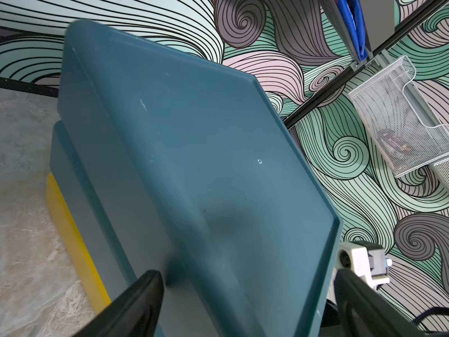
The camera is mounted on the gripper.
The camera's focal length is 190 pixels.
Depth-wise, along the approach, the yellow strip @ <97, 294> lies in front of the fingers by 5.6 cm.
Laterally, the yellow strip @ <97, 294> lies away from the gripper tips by 15.5 cm left.
